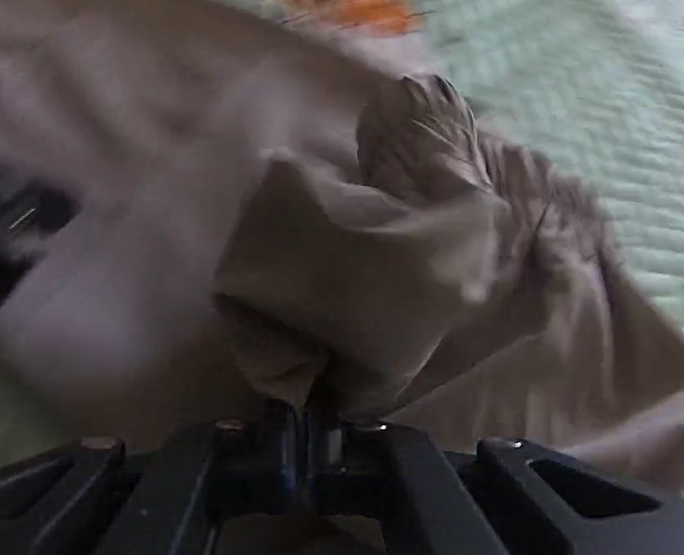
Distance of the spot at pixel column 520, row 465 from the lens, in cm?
It's about 8.4cm away.
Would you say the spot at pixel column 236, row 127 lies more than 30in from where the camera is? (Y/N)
N.
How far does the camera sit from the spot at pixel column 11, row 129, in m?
Maybe 0.236m.
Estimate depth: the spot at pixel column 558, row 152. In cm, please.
Roughly 33.7cm.
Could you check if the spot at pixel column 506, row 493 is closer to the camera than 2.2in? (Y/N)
N.
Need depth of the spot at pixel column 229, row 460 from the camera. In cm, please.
It's 9.5cm away.
